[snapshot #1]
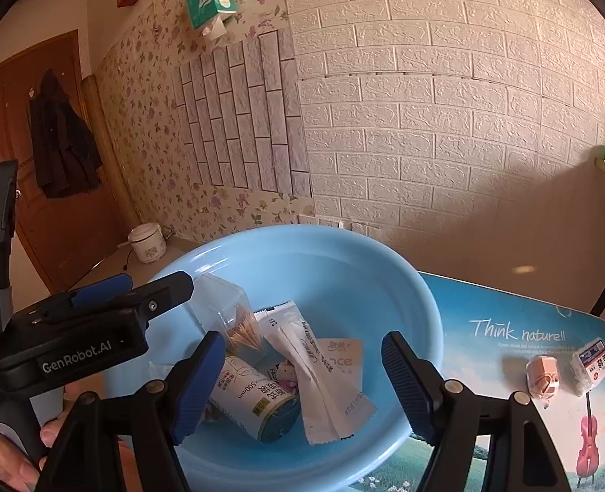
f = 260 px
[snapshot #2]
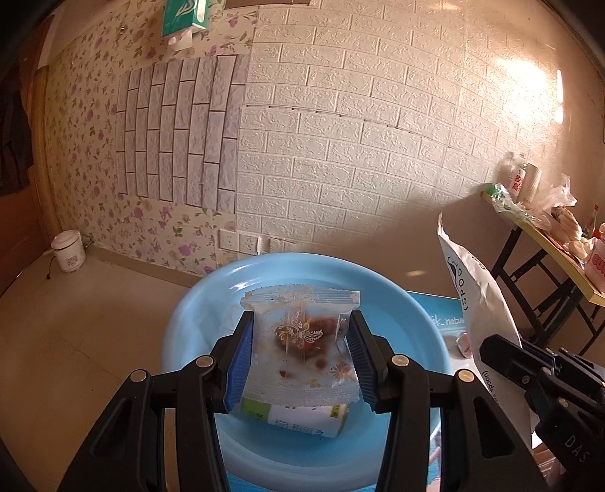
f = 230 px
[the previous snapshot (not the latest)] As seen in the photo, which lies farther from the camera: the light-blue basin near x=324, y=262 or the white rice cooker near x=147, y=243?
The white rice cooker

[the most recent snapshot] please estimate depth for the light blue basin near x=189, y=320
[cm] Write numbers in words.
Nineteen centimetres

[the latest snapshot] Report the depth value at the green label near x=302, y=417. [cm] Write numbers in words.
Sixteen centimetres

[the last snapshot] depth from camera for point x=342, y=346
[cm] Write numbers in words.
Eleven centimetres

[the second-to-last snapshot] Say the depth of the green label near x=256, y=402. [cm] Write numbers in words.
Sixteen centimetres

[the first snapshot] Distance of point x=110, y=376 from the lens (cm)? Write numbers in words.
Thirteen centimetres

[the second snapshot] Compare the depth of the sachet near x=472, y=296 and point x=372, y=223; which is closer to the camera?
The sachet near x=472, y=296

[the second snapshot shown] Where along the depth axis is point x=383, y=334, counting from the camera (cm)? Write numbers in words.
Twenty-five centimetres

